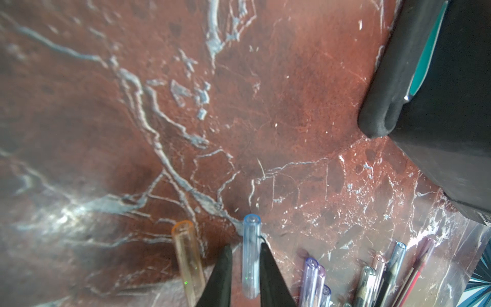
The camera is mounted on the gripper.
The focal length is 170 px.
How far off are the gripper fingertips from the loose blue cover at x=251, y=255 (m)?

around 0.006 metres

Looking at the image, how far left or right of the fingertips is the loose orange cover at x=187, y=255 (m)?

0.028 metres left

